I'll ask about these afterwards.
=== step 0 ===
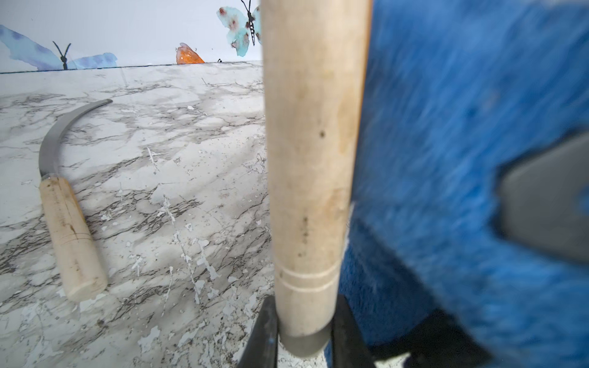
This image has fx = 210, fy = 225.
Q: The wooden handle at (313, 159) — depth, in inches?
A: 1.8in.
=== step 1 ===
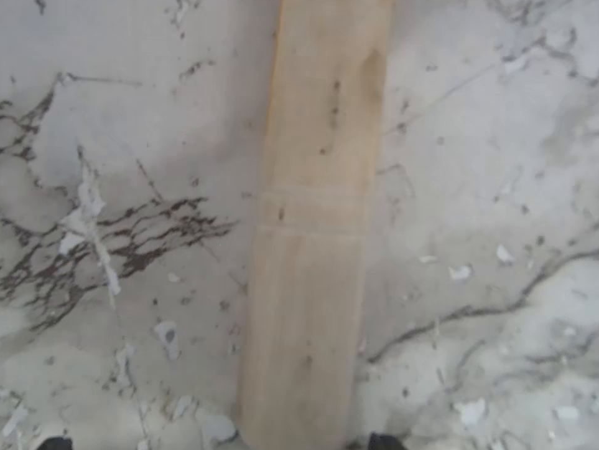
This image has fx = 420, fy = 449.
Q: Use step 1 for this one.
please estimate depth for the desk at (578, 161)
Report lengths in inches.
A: 4.3in.
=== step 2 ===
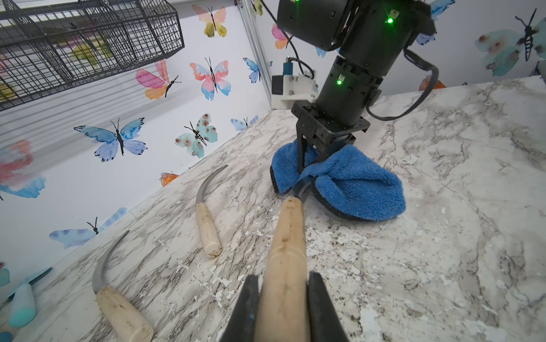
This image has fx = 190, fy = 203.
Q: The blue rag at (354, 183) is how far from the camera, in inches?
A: 9.5in.
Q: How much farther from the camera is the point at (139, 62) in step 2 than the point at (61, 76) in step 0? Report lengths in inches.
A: 5.0in.
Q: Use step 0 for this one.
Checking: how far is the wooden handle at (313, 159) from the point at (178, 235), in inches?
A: 8.7in.
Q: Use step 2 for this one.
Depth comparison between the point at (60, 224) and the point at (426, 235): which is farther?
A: The point at (60, 224).
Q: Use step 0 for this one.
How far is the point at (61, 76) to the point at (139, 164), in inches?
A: 9.3in.
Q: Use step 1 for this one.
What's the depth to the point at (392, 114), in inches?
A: 4.1in.
